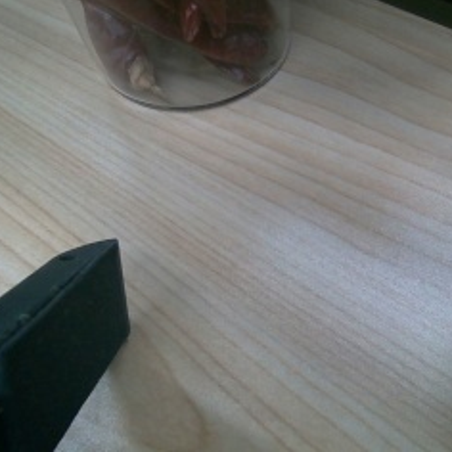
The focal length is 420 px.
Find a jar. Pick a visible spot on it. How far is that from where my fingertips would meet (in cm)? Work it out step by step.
Where the fingertips would meet: at (319, 246), depth ≈ 11.2 cm
Jar: at (186, 46), depth ≈ 10.9 cm
Ahead = object depth - fingertip depth = 10.9 - 11.2 = -0.3 cm
Right of the fingertips ≈ -3.5 cm
Down from the fingertips ≈ -5.2 cm
Distance = √(ahead² + right² + down²) = √((-0.3)² + (-3.5)² + (-5.2)²) = 6.3 cm
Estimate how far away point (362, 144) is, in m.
0.12
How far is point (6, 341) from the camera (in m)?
0.05
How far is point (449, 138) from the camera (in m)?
0.12
